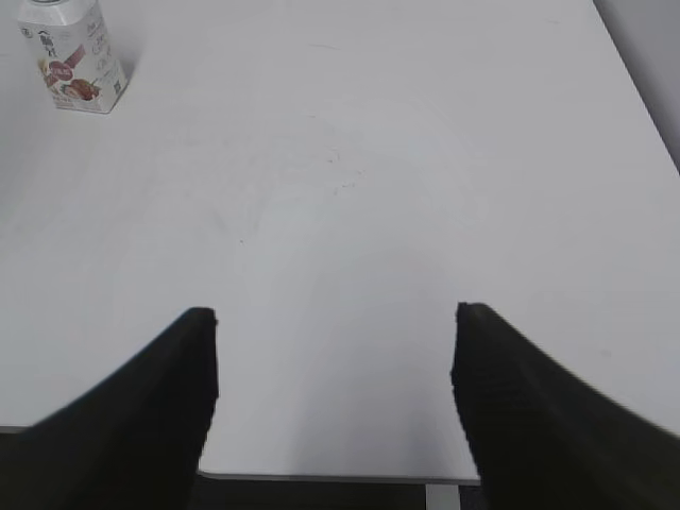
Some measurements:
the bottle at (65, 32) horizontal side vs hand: left
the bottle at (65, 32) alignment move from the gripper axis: left 0.210 metres, up 0.047 metres
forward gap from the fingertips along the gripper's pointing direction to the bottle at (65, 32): 0.356 metres
